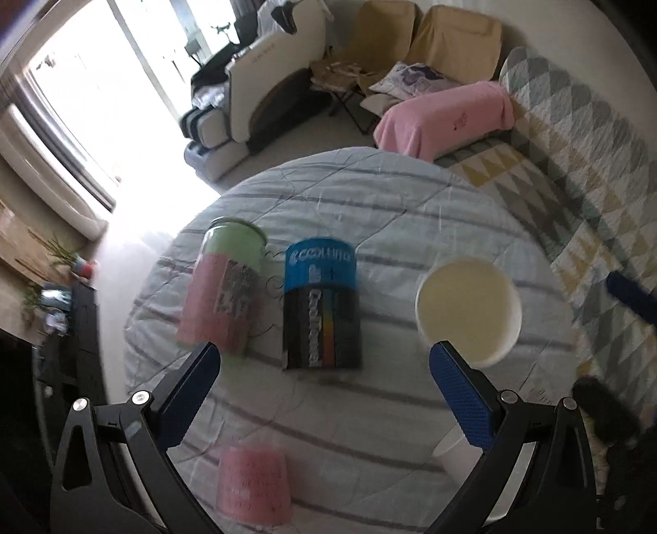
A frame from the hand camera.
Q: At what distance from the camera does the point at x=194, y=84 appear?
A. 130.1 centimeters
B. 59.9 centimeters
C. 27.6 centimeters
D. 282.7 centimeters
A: A
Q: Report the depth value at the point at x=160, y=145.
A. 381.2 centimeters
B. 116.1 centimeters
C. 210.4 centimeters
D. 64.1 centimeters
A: C
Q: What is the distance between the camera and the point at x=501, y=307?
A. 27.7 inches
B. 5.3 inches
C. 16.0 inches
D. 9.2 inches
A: B
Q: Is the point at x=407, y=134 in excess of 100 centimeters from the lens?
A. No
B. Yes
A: A
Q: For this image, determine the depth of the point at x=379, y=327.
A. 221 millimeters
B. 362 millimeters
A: A
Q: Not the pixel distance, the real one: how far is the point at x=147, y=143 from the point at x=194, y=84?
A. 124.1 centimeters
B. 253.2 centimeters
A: A
